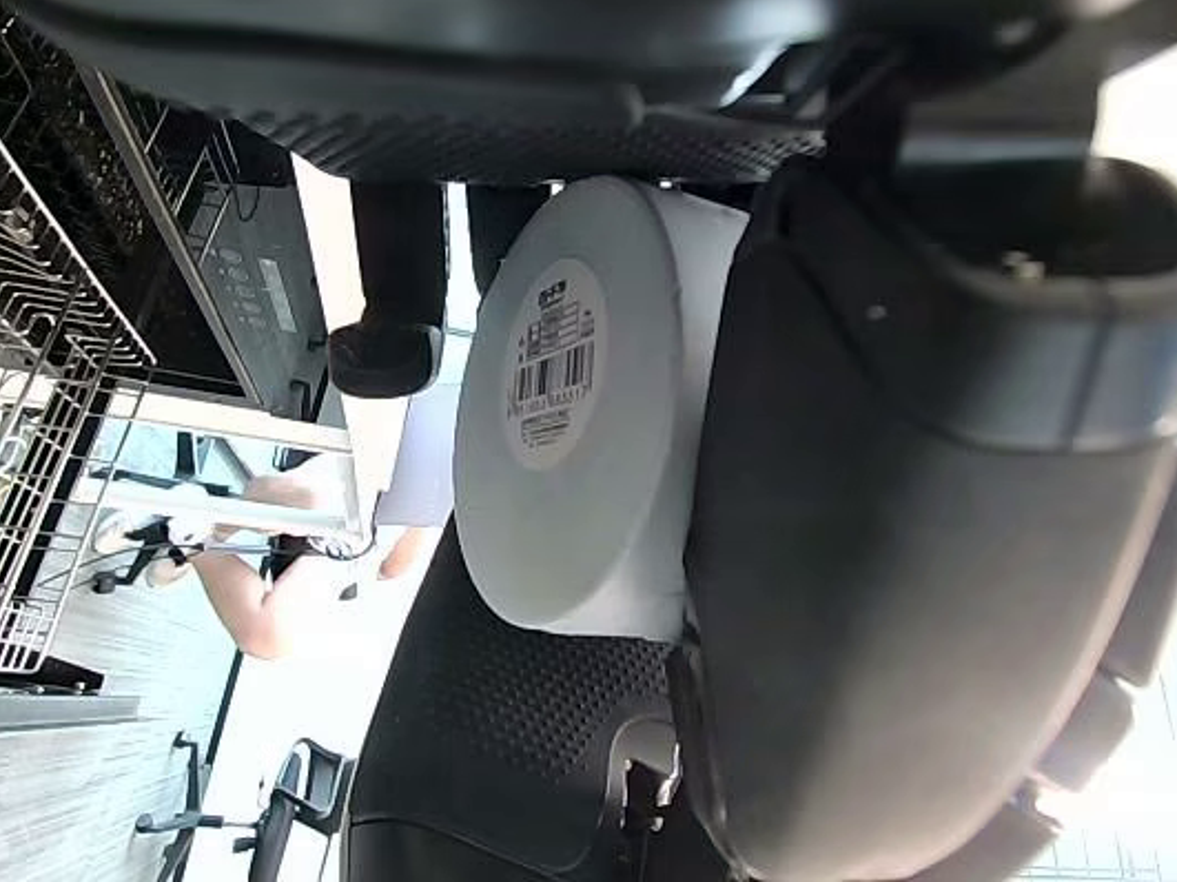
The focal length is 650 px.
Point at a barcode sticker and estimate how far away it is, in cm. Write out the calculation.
Position in the image: (557, 333)
Opposite edges: (540, 469), (570, 261)
Span in the image = √((570 − 540)² + (469 − 261)²) = 210 px
Actual span ≈ 2.9 cm
Distance = focal length × actual span / span in the image = 650 × 2.9 / 210 = 9.0 cm
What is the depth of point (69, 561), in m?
0.65
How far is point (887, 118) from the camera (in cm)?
4.9
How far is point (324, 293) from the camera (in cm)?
46.5
